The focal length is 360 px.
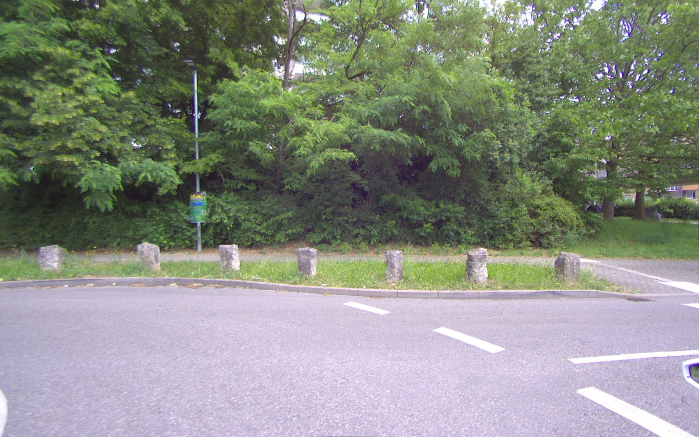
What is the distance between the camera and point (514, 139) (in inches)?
447

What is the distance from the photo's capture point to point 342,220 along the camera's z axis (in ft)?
43.1

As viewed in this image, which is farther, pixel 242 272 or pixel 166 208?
pixel 166 208

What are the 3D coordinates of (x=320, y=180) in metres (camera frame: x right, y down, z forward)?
(-1.47, -1.80, 16.51)

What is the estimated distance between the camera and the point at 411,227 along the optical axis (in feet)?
43.8

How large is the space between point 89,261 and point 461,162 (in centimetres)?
1142

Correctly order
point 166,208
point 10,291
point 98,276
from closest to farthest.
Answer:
point 10,291 → point 98,276 → point 166,208

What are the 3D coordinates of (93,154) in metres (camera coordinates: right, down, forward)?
(-7.64, -1.88, 10.56)

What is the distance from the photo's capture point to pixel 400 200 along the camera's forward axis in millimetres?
12862

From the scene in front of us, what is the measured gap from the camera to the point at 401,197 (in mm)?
12929

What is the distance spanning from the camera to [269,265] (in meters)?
8.38

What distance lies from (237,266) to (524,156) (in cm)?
1223

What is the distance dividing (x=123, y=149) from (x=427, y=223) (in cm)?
1000

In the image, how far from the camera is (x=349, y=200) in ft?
45.9

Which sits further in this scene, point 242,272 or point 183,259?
point 183,259

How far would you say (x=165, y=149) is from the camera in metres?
11.5

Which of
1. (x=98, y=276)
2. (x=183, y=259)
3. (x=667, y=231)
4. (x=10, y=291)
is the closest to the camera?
(x=10, y=291)

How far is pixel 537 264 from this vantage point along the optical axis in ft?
28.2

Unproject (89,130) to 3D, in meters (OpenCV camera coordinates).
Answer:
(-6.69, -2.21, 9.14)

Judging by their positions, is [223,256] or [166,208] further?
[166,208]

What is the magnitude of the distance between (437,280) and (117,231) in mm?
10590

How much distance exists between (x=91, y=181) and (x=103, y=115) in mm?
2150

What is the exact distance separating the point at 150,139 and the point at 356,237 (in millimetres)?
7357
